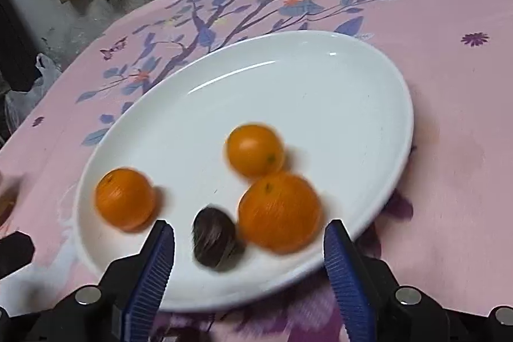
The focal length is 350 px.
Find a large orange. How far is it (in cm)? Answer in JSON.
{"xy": [281, 208], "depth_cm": 16.9}
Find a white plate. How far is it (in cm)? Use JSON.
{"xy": [335, 99], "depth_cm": 26.0}
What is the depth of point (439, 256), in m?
0.151
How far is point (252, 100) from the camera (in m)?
0.304
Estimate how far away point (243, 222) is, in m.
0.179
